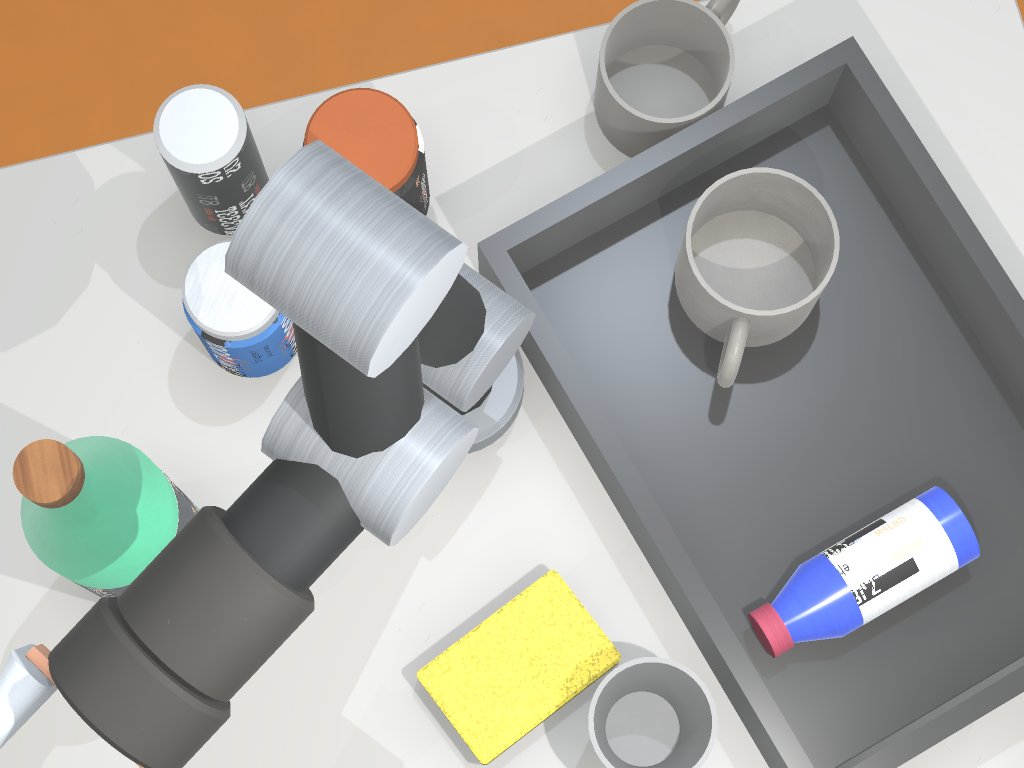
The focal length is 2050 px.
### i need the depth for the cup @ 652,716
I'd estimate 4.0 ft.

### Find the distance between the cup @ 652,716 and the bottle @ 868,573.
Best guess: 0.5 ft.

### Based on this photo, what's the distance between the point at 596,10 and the sponge @ 518,667?
My estimate is 3.5 ft.

### From the camera, how far is the sponge @ 518,667?
3.9 ft, roughly.

### I want the one farther from the camera, the point at 596,10 or the point at 942,432.
The point at 596,10, it's more distant.

### What depth does the camera see the bottle @ 868,573 at?
Looks like 3.9 ft.

### What's the distance to the point at 957,200 from the camera position?
I'd say 4.0 ft.

